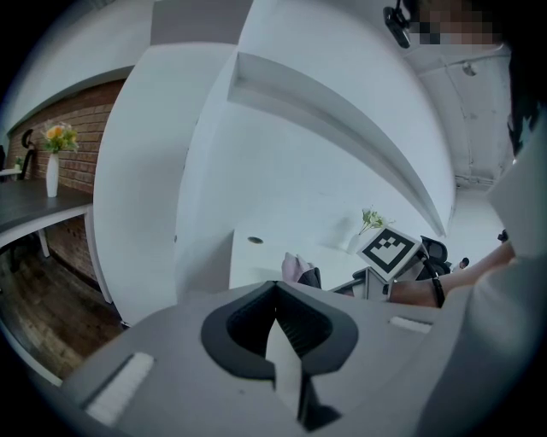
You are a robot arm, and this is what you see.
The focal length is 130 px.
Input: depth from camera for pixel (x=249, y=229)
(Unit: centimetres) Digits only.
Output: 61
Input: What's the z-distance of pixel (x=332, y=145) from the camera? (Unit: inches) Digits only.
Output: 24
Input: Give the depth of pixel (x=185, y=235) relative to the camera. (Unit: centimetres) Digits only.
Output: 45
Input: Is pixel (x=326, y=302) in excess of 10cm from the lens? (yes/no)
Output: No.
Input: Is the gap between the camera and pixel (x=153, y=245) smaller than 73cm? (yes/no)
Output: Yes.
